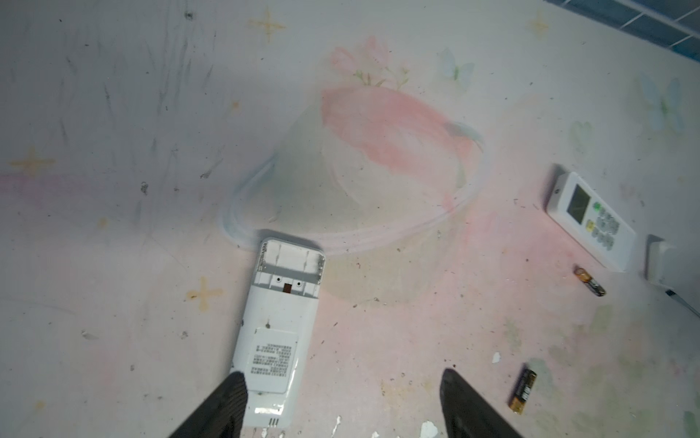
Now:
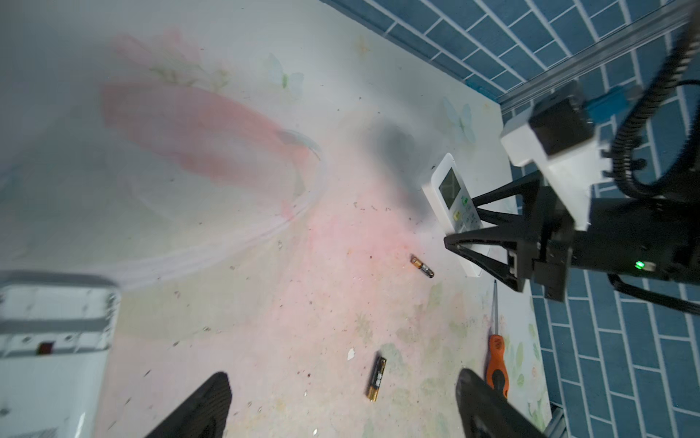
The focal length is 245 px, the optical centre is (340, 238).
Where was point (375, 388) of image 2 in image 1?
[521, 401]
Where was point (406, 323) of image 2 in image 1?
[561, 343]
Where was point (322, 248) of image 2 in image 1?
[477, 243]
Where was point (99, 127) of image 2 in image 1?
[320, 125]
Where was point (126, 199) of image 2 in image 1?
[332, 182]
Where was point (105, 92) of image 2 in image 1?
[324, 96]
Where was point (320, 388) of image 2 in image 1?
hidden
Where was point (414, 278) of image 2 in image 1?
[576, 293]
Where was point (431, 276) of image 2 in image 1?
[600, 294]
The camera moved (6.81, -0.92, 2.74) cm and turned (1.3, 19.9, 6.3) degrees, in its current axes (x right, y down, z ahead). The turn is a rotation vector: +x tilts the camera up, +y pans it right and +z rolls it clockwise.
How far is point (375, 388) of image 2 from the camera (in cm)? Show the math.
Match in image 1: (521, 401)
Lens distortion: small, but non-square pixels can throw off triangulation
Depth ≈ 27.5 cm
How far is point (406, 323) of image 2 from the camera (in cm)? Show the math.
Match in image 1: (561, 343)
Lens distortion: small, but non-square pixels can throw off triangulation
Depth ≈ 32.7 cm
